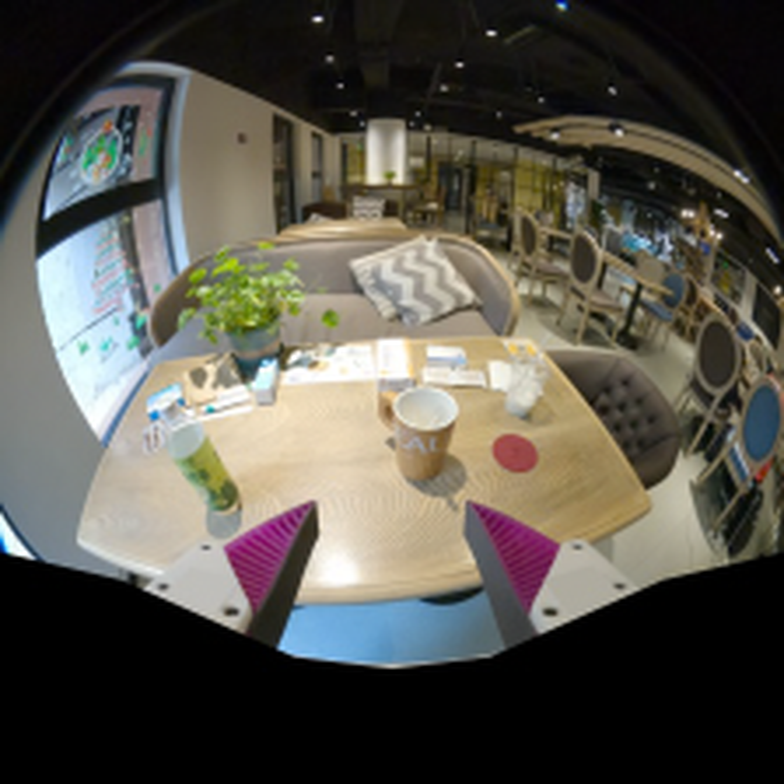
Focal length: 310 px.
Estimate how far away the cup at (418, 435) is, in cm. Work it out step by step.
Real size ≈ 13.5 cm
Edge pixels: (418, 390), (418, 477)
Size in pixels = 477 - 390 = 87 px
Distance = focal length × real size / size in pixels = 310 × 13.5 / 87 = 48.1 cm
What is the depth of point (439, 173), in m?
4.977
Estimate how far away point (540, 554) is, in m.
0.090
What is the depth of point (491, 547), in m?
0.101
